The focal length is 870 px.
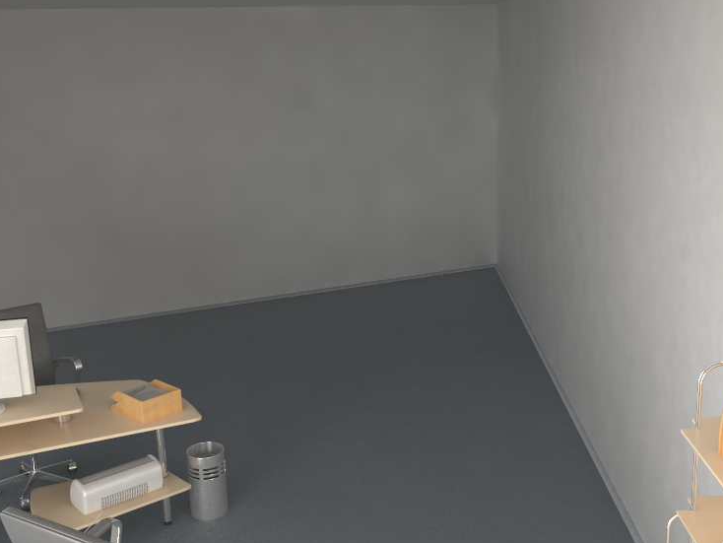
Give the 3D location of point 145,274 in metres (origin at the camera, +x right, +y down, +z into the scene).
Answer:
(-2.16, 0.03, 8.67)

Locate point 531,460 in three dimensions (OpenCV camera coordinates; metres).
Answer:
(1.04, 1.16, 5.37)

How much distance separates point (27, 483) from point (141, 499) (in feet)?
4.02

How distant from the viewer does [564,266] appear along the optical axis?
624 cm

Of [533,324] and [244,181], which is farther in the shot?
[244,181]

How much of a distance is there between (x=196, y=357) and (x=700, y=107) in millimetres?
5079

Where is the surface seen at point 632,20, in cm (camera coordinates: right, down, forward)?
(134, -124, 434)

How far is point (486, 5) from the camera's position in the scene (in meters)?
9.69

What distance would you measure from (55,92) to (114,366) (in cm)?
264

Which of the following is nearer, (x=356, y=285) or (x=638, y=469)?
(x=638, y=469)

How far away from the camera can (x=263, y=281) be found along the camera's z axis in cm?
921

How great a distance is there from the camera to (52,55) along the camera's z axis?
7900mm

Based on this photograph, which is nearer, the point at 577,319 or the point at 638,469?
the point at 638,469

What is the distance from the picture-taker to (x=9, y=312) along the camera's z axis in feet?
17.0

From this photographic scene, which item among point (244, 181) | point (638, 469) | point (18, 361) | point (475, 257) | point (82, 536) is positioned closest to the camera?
point (82, 536)

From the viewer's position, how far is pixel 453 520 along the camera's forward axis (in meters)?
4.70

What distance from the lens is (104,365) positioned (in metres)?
7.35

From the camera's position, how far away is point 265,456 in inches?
218

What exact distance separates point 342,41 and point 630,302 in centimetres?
544

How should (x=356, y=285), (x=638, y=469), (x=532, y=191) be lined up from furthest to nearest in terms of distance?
(x=356, y=285), (x=532, y=191), (x=638, y=469)

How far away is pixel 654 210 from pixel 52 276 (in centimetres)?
604

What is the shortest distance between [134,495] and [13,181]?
4520mm

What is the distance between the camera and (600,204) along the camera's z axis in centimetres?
512
